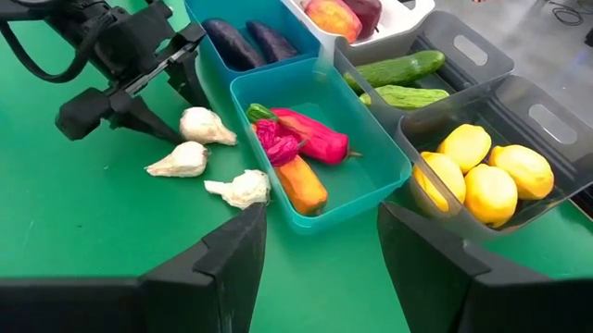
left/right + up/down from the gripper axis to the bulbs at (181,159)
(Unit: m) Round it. 0.13 m to the left / 0.05 m down
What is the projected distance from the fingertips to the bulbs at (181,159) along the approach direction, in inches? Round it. Around 8 in
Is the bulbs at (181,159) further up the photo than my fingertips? Yes
